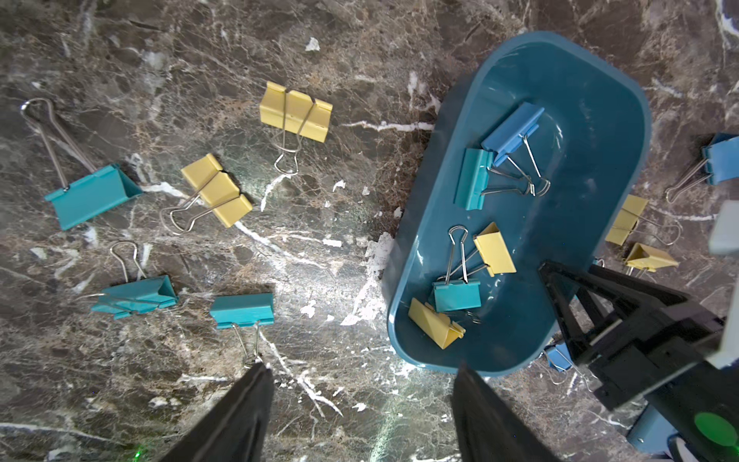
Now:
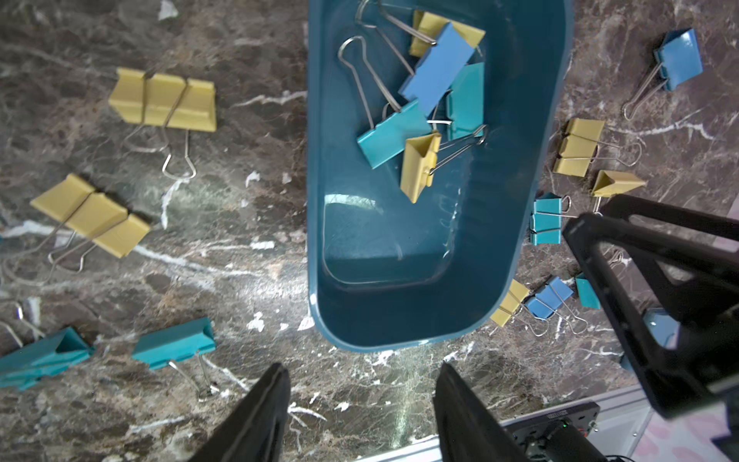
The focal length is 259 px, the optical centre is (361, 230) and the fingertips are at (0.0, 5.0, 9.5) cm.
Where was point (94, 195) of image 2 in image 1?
[221, 173]
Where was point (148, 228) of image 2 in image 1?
[250, 208]
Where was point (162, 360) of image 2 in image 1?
[227, 321]
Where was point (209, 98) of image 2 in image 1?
[327, 116]
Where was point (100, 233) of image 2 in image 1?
[219, 205]
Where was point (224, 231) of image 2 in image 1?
[305, 224]
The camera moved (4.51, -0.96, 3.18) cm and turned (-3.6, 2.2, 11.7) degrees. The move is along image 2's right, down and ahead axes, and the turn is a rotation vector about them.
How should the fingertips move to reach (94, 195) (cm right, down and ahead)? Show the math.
Same point in image 1: (221, 173)
Lens distortion: small
Corrected for the turn = (221, 173) rotated by (3.6, -2.2, -11.7) degrees = (195, 186)
Disparity in x = 195 - 94 = 101 px
Pixels from centre = 195 - 361 = -166 px
Depth = (focal length * move right - pixels from centre * move ahead) / disparity = (259 * 4.51 - (-166) * 3.18) / 101 = (1168.09 - (-527.88)) / 101 = 1695.97 / 101 = 16.8 cm
Right of the camera ~ -17.4 cm
Down from the camera ~ -2.1 cm
Offset = (right, down, depth) - fingertips = (-17.4, -2.1, 16.8) - (0.0, 5.0, 9.5) = (-17.4, -7.1, 7.3) cm
Between the fingers? no
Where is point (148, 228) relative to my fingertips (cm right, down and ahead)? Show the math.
Same point in image 1: (250, 208)
Lens distortion: small
Corrected for the turn = (250, 208) rotated by (3.6, -2.2, -11.7) degrees = (234, 216)
Disparity in x = 234 - 148 = 86 px
Pixels from centre = 234 - 361 = -127 px
Depth = (focal length * move right - pixels from centre * move ahead) / disparity = (259 * 4.51 - (-127) * 3.18) / 86 = (1168.09 - (-403.86)) / 86 = 1571.95 / 86 = 18.3 cm
Right of the camera = (x - centre x) * depth / focal length = (148 - 361) * 18.3 / 259 = -15.0 cm
Down from the camera = (y - centre y) * depth / focal length = (228 - 230) * 18.3 / 259 = -0.1 cm
Offset = (right, down, depth) - fingertips = (-15.0, -0.1, 18.3) - (0.0, 5.0, 9.5) = (-15.0, -5.1, 8.8) cm
Between the fingers? no
